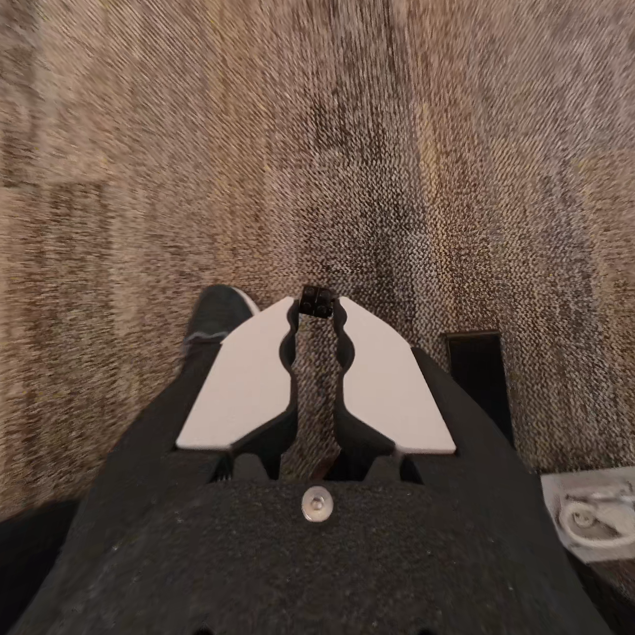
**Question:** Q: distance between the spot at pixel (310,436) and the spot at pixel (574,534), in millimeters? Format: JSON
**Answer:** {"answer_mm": 398}

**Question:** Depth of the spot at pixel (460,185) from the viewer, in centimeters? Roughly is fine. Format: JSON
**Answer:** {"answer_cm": 44}

